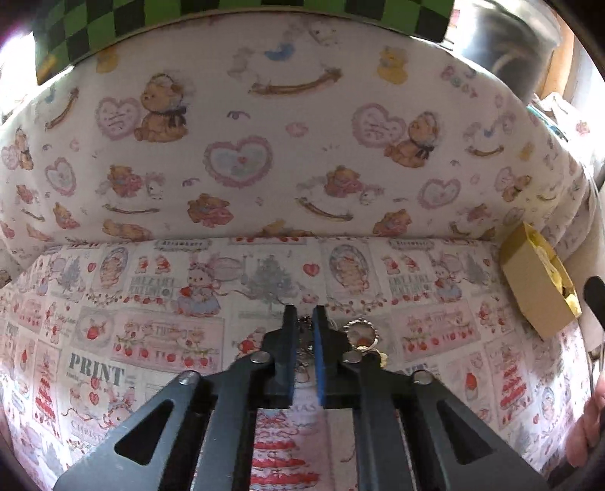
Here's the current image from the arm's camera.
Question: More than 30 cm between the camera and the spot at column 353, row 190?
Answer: no

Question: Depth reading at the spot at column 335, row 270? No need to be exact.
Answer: Looks like 15 cm.

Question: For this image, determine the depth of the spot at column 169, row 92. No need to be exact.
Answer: Maybe 7 cm.

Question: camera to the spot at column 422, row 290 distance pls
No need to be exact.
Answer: Looks like 15 cm.

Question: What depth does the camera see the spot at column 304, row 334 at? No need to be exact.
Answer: About 12 cm.

